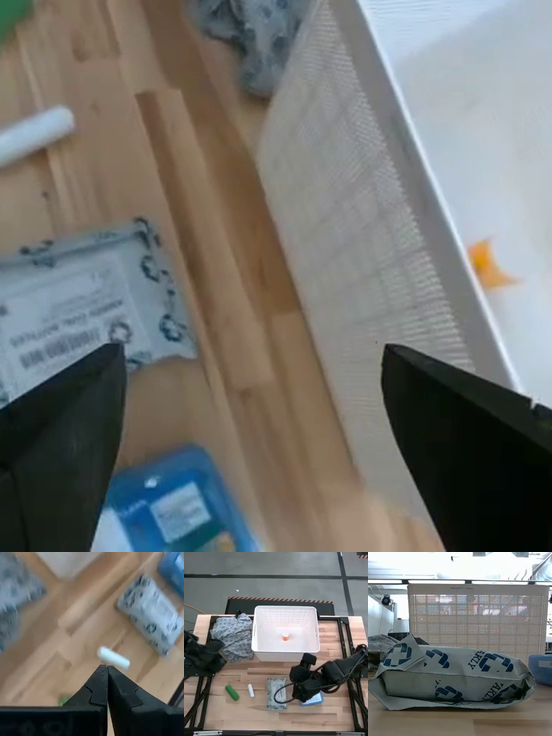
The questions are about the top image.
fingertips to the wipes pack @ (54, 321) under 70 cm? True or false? True.
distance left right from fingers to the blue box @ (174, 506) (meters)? For the blue box @ (174, 506): 0.039 m left.
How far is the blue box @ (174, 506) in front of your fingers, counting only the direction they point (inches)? About 6.3 in.
